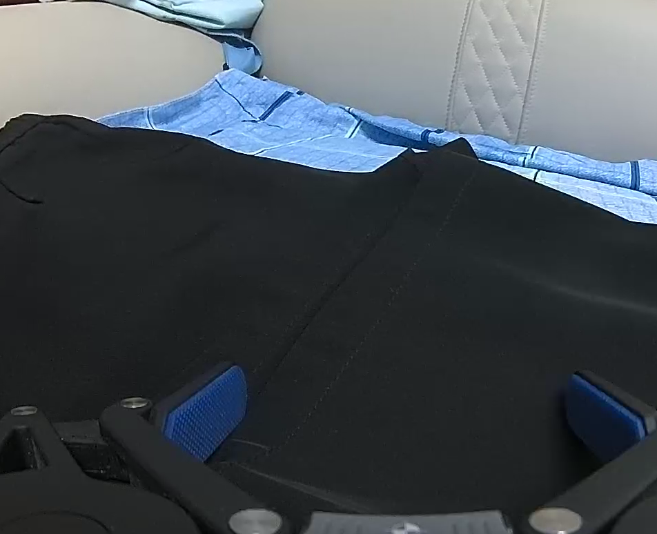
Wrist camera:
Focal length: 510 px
[request] Which one is deeper in the image, the spot at (275, 272) or the spot at (433, 38)?
[reply] spot at (433, 38)
[request] Going by depth from the camera, is the spot at (332, 214) the nearer one relative to the spot at (384, 445)? Reply YES or NO.
[reply] NO
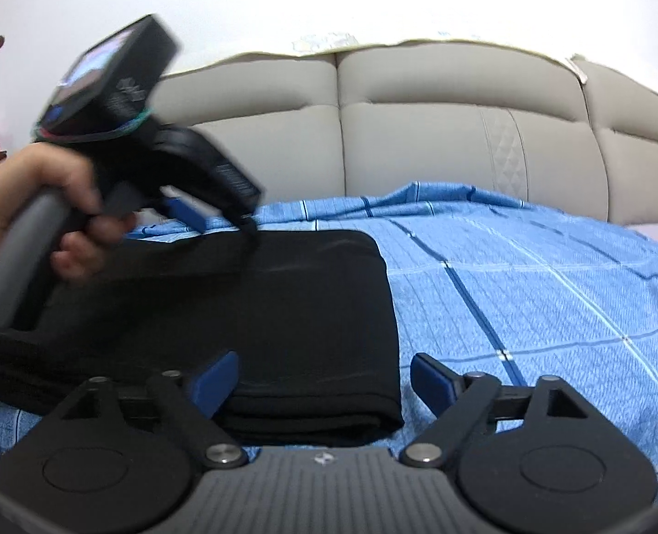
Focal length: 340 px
[request] Which one is deeper in the image, the spot at (349, 171) or the spot at (83, 98)?
[reply] spot at (349, 171)
[request] Going by depth from the camera, is the spot at (300, 222) the nearer one relative to the spot at (224, 236)? Reply YES or NO.
[reply] NO
